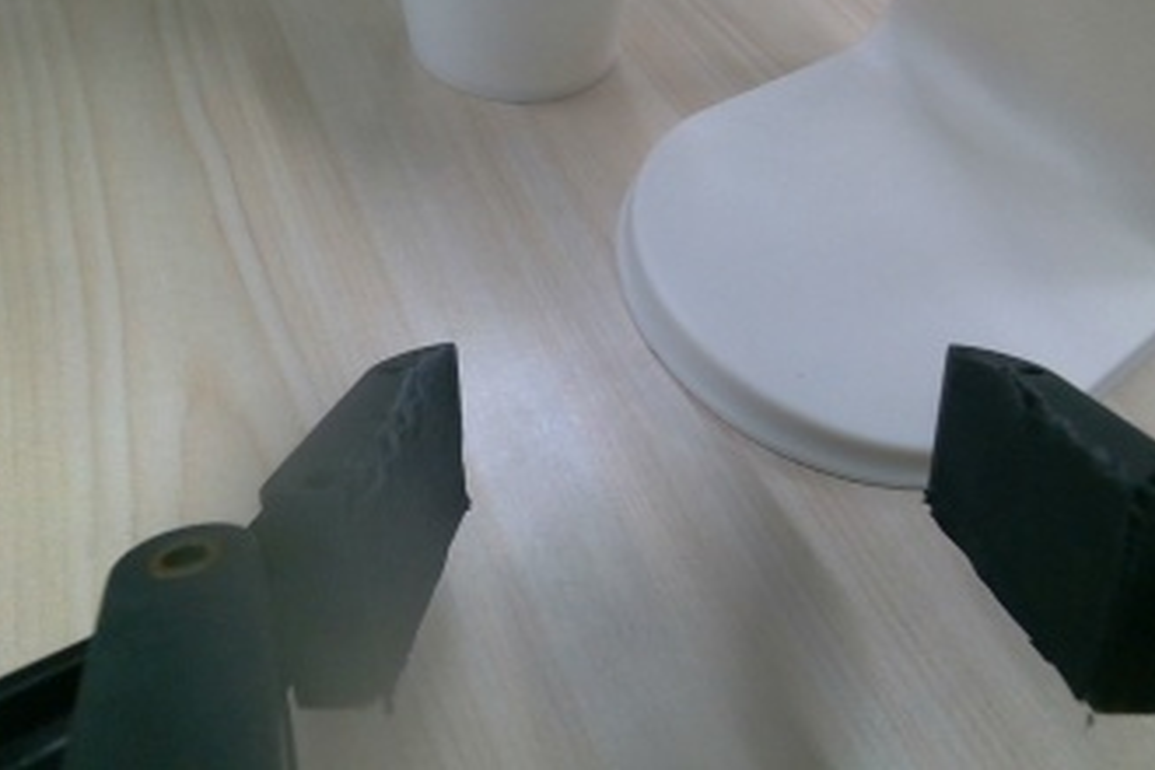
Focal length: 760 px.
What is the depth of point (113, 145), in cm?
16.5
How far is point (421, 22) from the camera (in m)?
0.180
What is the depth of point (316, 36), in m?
0.197
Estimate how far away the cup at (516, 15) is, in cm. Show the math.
True size ≈ 5.0 cm
Opposite edges: (407, 15), (617, 15)
Size in pixels = 617 − 407 = 210 px
Distance = focal length × true size / size in pixels = 760 × 5.0 / 210 = 18.1 cm
